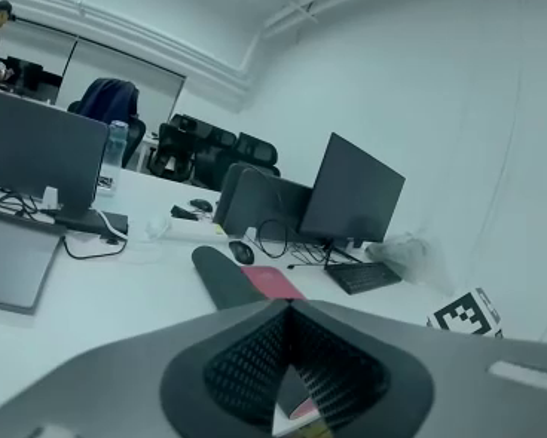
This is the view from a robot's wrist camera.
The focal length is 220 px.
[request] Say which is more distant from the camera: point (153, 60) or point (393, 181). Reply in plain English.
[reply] When point (153, 60) and point (393, 181) are compared by camera distance, the farther is point (153, 60).
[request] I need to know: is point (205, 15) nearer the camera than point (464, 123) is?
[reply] No
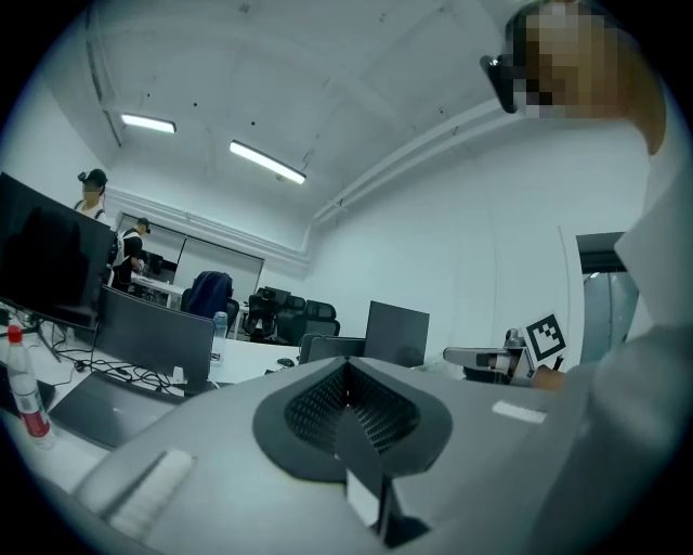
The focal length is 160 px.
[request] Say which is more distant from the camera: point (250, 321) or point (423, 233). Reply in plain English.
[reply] When point (250, 321) and point (423, 233) are compared by camera distance, the farther is point (250, 321).
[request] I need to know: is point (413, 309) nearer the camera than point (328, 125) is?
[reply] Yes
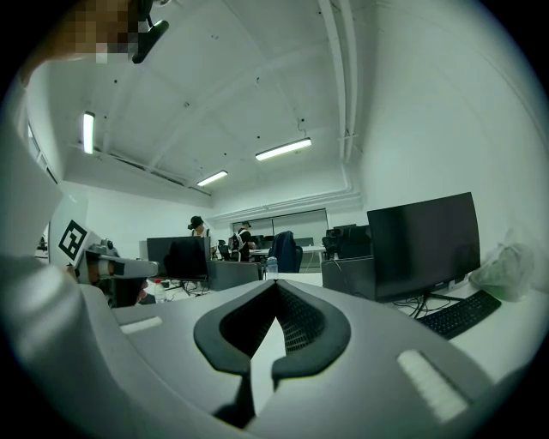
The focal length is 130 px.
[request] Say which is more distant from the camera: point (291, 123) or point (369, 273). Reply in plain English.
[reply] When point (291, 123) and point (369, 273) are compared by camera distance, the farther is point (291, 123).
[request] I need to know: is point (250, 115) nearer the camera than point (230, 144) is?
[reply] Yes
